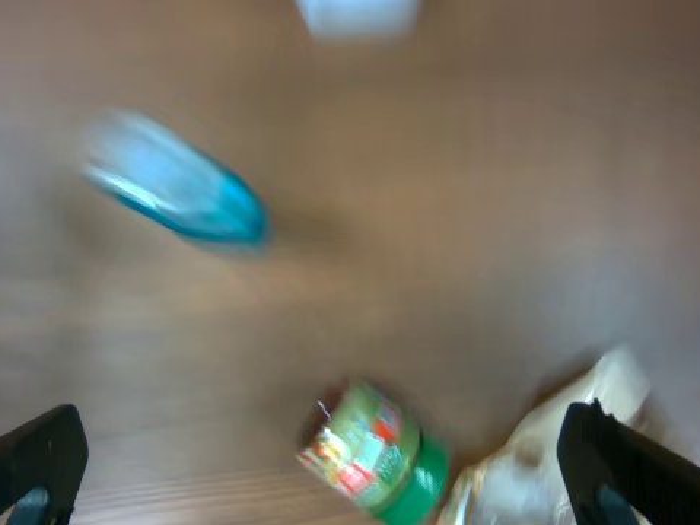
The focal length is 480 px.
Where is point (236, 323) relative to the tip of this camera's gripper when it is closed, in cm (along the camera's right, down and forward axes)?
(-7.8, 1.1, 25.1)

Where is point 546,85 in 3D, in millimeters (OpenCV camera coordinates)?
(158, -143, 389)

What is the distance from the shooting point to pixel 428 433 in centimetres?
36.0

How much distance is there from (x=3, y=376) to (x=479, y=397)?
1.146 feet

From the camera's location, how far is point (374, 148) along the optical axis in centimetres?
36.7

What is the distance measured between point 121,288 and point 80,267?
3.3 centimetres

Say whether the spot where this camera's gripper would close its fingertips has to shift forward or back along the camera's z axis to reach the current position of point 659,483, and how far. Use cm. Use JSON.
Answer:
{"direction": "back", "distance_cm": 2.5}

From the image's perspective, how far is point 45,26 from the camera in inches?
13.42

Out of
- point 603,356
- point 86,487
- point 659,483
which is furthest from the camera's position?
point 603,356

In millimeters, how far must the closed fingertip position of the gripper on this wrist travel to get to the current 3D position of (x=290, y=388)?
263

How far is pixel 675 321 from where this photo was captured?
0.390 m

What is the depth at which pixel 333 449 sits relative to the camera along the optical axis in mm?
293

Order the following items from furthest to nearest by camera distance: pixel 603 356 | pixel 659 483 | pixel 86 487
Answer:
1. pixel 603 356
2. pixel 86 487
3. pixel 659 483

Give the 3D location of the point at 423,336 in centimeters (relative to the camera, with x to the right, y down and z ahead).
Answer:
(5.5, 5.6, 36.3)

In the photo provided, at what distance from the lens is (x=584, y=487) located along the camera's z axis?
0.089 m

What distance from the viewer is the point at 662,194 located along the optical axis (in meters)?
0.396

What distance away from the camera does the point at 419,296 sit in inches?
14.36

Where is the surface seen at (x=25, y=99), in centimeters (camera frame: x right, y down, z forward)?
(-24.1, -12.1, 33.6)

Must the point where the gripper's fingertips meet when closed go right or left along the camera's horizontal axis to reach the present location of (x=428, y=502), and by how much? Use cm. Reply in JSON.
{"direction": "right", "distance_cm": 5.6}

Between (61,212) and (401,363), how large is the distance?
27.6 centimetres

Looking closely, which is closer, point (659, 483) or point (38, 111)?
point (659, 483)

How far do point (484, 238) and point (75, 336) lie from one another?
31.5 centimetres

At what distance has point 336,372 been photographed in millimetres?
353

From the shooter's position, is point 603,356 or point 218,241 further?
point 603,356

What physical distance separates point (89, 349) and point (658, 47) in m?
0.511

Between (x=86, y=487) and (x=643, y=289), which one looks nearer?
(x=86, y=487)

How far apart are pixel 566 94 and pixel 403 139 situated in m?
0.141
